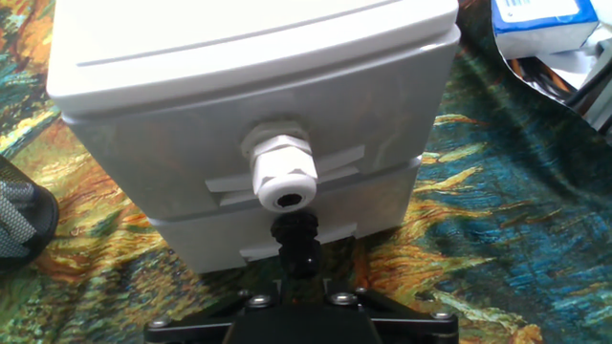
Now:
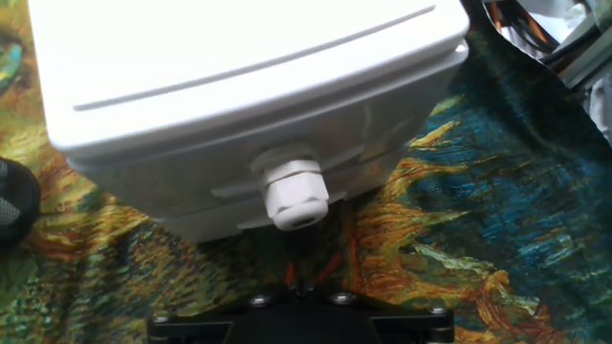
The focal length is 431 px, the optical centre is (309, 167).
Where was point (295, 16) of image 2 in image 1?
out of view
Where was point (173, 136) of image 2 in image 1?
[163, 92]
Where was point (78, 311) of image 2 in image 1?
[70, 332]
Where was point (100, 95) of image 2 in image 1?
[102, 54]
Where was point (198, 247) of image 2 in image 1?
[201, 279]
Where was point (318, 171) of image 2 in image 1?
[308, 151]
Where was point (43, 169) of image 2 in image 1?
[66, 195]
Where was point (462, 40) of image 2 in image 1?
[454, 22]
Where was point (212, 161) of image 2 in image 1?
[203, 133]
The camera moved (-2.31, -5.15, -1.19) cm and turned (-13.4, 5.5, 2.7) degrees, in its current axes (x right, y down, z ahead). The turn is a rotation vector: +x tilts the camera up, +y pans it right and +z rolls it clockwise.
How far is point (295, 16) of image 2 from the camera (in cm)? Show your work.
Same point in image 1: out of view, so can't triangulate
Depth by eye ≈ 17.2 cm
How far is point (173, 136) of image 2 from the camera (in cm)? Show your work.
Same point in image 1: (163, 92)
Lens distortion: small
Without the rotation = (163, 92) rotated by (13.4, -5.5, -2.7) degrees = (96, -15)
Parallax in y = -15 - 136 = -151 px
Pixels from centre = -15 - 167 = -182 px
Depth = (focal length * move down - pixels from centre * move ahead) / parallax = (431 * (-5.15) - (-182) * (-1.19)) / (-151) = (-2219.65 - 216.58) / (-151) = -2436.23 / (-151) = 16.1 cm
